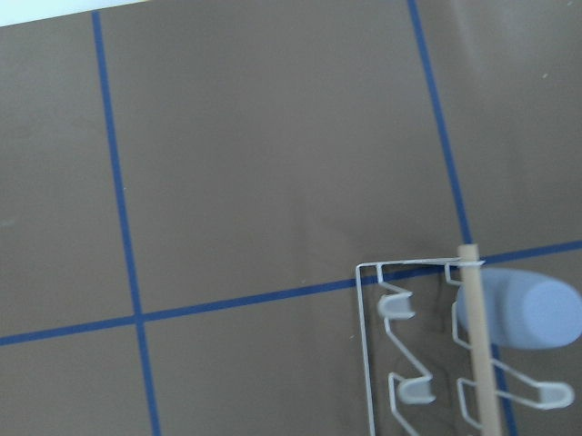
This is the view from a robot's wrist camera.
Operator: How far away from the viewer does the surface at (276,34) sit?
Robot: 0.526 m
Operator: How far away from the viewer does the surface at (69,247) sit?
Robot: 0.512 m
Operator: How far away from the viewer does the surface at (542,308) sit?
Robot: 0.343 m
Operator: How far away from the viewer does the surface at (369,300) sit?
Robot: 0.496 m
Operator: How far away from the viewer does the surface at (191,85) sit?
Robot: 0.523 m
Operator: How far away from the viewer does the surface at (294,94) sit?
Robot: 0.520 m
